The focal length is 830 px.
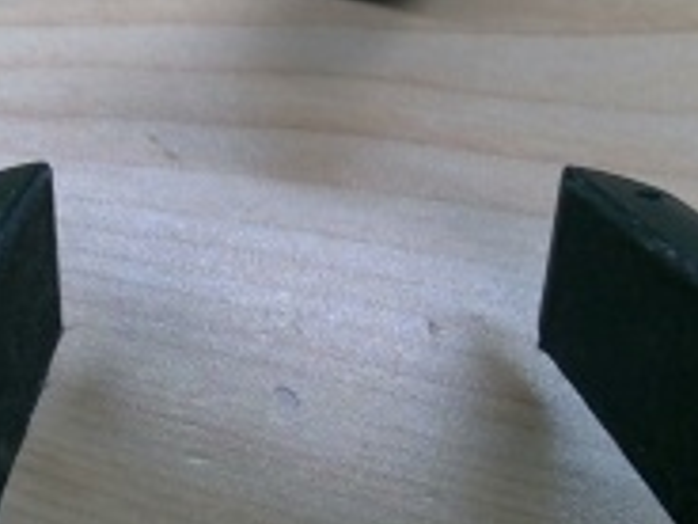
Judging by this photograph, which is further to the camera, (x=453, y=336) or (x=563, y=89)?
(x=563, y=89)

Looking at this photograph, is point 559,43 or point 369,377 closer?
point 369,377

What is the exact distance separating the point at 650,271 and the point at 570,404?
40mm

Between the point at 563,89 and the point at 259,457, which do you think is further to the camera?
the point at 563,89

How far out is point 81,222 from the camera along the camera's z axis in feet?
0.40

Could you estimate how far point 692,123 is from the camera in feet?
0.46

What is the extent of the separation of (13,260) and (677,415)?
64 mm

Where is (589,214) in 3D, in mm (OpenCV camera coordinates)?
(25, -5, 92)

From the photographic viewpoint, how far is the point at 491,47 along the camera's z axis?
0.470 ft

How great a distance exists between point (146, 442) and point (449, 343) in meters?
0.04

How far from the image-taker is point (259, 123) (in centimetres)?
13.2

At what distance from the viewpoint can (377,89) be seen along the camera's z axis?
13.7cm

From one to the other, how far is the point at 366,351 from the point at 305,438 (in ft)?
0.05

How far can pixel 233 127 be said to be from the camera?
13.1 centimetres

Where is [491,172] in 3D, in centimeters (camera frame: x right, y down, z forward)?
(2.2, -1.4, 13.2)

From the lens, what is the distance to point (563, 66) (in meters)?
0.14

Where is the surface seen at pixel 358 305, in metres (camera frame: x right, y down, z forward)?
(0.001, 0.006, 0.120)

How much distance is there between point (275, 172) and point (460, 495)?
0.175 feet

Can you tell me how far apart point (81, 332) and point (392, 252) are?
1.84 inches

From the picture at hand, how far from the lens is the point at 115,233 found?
12.1cm

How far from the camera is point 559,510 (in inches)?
4.41
